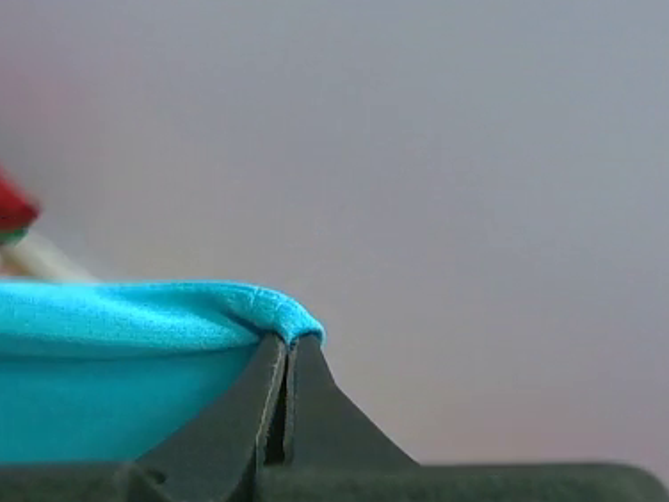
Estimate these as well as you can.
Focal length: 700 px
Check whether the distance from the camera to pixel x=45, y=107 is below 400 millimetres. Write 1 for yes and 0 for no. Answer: 0
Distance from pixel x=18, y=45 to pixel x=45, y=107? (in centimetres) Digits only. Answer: 7.7
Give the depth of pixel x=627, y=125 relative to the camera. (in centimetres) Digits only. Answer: 53.8
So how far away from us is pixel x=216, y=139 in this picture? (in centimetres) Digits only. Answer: 72.6
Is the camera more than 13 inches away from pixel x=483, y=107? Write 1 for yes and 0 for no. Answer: 1
